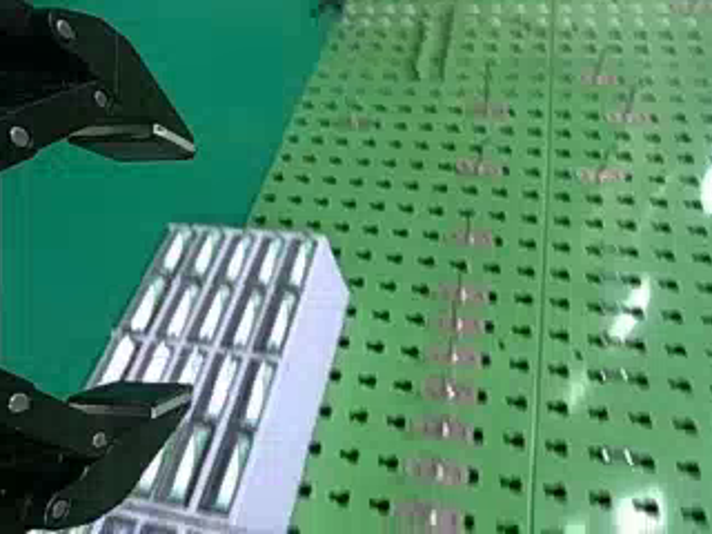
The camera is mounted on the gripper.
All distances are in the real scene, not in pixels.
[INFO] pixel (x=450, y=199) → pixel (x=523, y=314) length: 0.24 meters
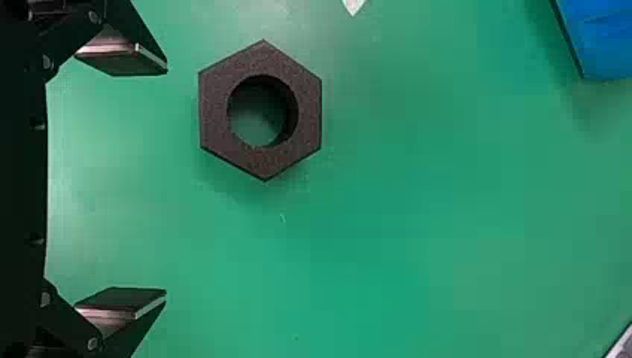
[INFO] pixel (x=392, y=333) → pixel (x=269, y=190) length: 0.21 meters
